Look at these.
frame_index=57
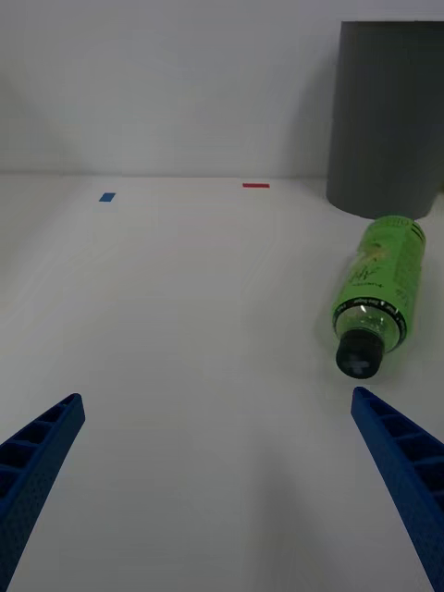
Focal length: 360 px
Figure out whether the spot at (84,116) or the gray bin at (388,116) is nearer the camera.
The gray bin at (388,116)

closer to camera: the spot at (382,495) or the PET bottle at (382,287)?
The spot at (382,495)

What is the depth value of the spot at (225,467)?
0.226 m

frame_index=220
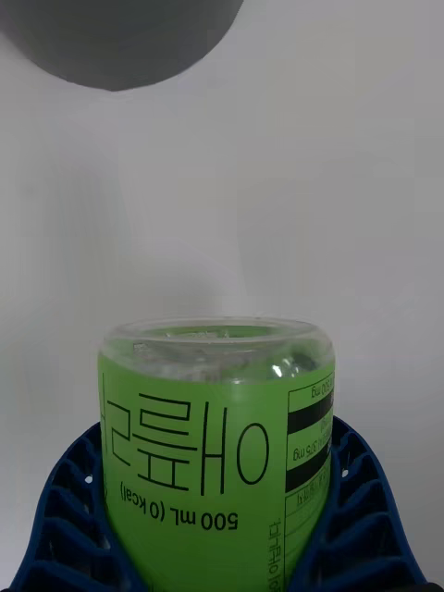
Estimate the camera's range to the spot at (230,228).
0.205 m

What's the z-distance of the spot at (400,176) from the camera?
0.201 m

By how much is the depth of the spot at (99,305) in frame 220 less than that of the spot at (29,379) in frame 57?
0.076 m

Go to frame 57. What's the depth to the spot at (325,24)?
0.521 m

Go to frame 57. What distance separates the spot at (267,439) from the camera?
0.241 m

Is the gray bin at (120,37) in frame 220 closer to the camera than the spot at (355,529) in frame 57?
Yep

